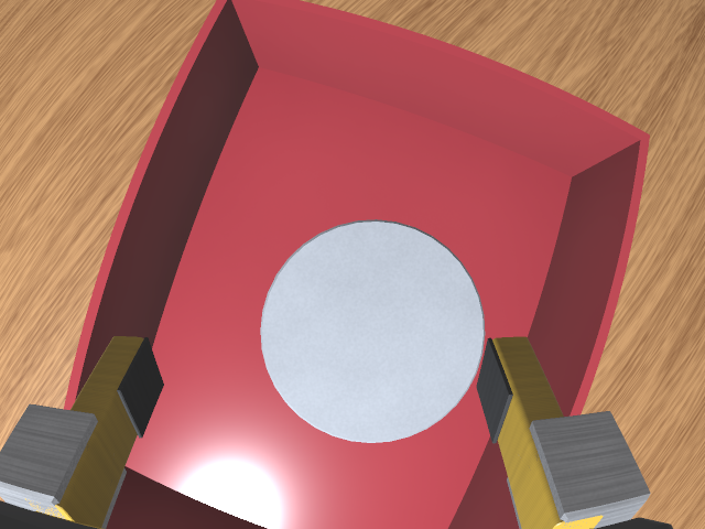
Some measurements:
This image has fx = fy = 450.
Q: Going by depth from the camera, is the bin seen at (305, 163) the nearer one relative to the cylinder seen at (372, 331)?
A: no
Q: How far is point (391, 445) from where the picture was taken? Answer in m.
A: 0.183 metres
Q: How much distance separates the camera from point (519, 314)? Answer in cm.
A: 18.7 centimetres
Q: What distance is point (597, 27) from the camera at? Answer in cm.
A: 20.0 centimetres
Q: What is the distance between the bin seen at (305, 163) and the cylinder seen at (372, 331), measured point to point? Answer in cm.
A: 10.4 centimetres
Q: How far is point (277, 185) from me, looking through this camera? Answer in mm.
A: 190 millimetres
